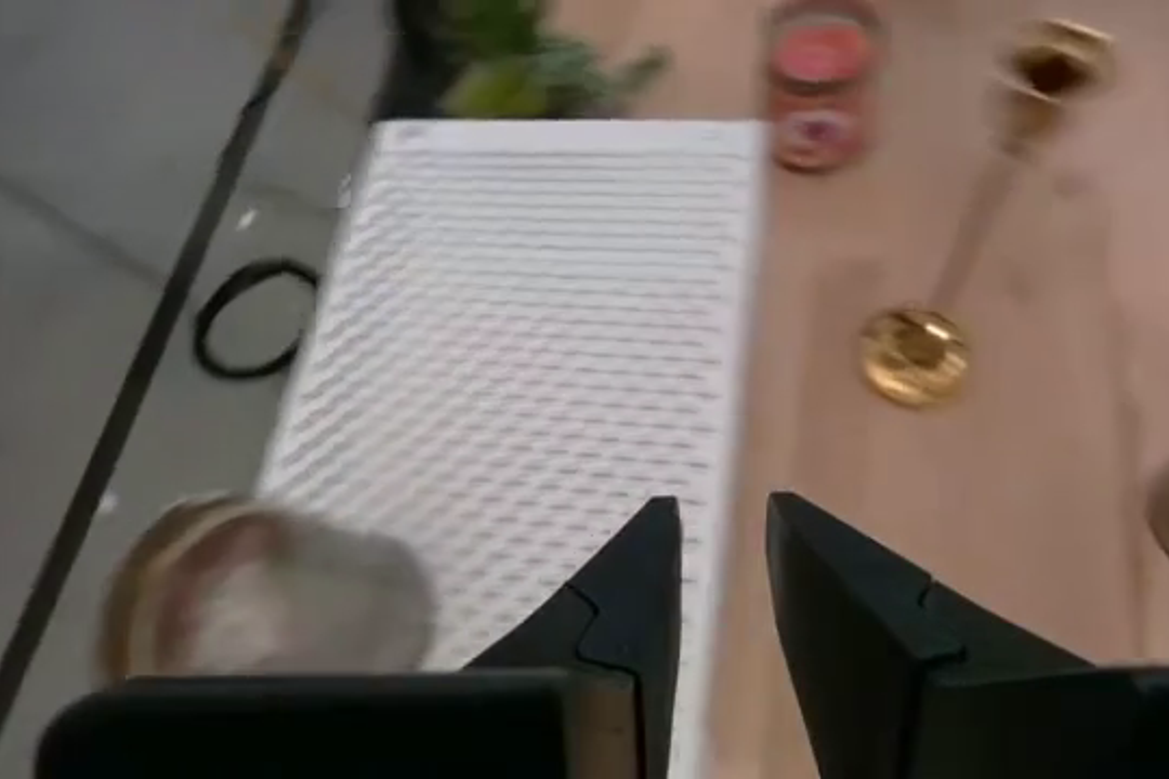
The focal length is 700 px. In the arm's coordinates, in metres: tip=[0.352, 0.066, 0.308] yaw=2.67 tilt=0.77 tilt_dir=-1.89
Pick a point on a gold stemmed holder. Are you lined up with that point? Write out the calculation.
Gold stemmed holder: pixel (916, 353)
Going straight down, the gripper lands at: (751, 651)
Offset right in the image ≈ 0.110 m
Offset up in the image ≈ 0.168 m
Image right, in the arm's axes = (cos(yaw), sin(yaw)) = (cos(2.67), sin(2.67)) = (-0.891, 0.454)
Image up, in the arm's axes = (-sin(yaw), cos(yaw)) = (-0.454, -0.891)
Move = offset right * image right + offset up * image up = 0.110 * (-0.891, 0.454) + 0.168 * (-0.454, -0.891) = (-0.174, -0.100) m
Goal = tip + move = (0.352, 0.066) + (-0.174, -0.100) = (0.178, -0.034) m
Length of the move = sqrt((-0.174)^2 + (-0.100)^2) = 0.201 m
Lined up (within 0.02 m)? 0.201 >= 0.02, so no
